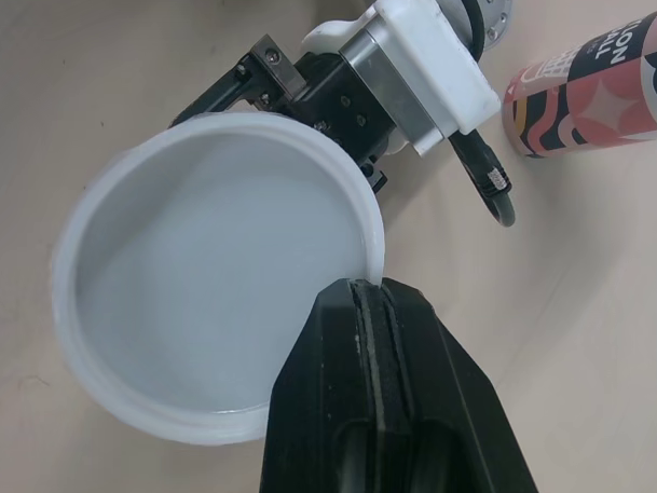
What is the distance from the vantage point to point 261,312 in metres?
0.109

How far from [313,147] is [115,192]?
44mm

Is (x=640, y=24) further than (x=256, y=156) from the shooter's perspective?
Yes

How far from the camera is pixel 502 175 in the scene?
14.7 centimetres

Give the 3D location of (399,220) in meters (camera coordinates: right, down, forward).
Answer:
(0.044, -0.016, 0.264)

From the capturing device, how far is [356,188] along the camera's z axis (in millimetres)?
99

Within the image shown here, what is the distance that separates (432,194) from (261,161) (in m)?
0.192

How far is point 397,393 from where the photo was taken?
61 millimetres

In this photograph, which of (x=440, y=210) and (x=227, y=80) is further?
(x=440, y=210)

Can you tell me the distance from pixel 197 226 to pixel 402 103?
6.7 centimetres

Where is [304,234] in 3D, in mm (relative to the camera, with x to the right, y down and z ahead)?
(-6, -3, 106)

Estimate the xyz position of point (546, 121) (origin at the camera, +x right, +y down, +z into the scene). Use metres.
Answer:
(0.135, -0.077, 0.260)

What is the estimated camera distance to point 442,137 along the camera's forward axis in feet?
0.407

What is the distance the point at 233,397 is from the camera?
104 mm

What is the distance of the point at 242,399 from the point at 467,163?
0.104 m

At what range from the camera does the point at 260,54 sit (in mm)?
153

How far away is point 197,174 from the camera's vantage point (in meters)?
0.099

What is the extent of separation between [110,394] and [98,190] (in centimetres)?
4.4

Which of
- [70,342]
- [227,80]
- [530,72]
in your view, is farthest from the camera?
[530,72]

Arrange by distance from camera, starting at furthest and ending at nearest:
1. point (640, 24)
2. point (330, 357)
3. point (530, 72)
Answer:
point (530, 72) > point (640, 24) > point (330, 357)

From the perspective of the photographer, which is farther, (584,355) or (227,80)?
(584,355)

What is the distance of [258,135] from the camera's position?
0.094m

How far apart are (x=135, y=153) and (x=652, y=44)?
0.785ft
